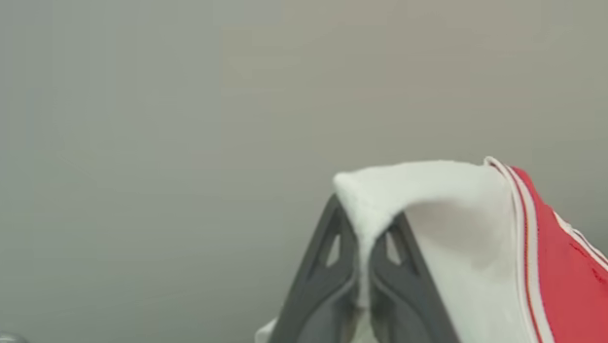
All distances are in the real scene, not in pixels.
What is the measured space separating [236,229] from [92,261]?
0.147 metres

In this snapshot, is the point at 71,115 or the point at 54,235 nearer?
the point at 71,115

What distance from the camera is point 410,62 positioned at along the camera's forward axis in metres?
0.420

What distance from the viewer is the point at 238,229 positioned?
0.492 metres

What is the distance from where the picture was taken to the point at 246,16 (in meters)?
0.384

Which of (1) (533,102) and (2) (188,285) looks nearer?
(1) (533,102)

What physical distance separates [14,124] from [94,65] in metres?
0.088

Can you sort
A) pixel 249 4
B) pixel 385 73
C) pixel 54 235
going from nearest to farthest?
pixel 249 4
pixel 385 73
pixel 54 235

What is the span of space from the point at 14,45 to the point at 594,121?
0.540 metres

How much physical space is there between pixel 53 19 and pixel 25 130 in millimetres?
101

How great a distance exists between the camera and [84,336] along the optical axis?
0.543 m

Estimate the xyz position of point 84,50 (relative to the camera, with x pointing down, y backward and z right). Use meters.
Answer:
(-0.096, -0.385, -0.172)

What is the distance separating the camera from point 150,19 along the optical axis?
0.378m

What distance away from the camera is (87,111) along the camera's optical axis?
16.19 inches

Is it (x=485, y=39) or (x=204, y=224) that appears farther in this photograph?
(x=204, y=224)

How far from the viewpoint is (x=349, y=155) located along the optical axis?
1.513 ft

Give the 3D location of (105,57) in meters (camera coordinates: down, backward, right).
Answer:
(-0.091, -0.389, -0.157)

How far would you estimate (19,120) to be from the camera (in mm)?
409

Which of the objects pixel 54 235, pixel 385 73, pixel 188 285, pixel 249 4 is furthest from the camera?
pixel 188 285

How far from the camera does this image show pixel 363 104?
0.435 metres

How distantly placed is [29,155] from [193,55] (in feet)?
0.556

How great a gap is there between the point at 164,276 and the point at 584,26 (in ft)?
1.590

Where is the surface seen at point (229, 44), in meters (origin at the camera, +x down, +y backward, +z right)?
(-0.104, -0.394, -0.061)
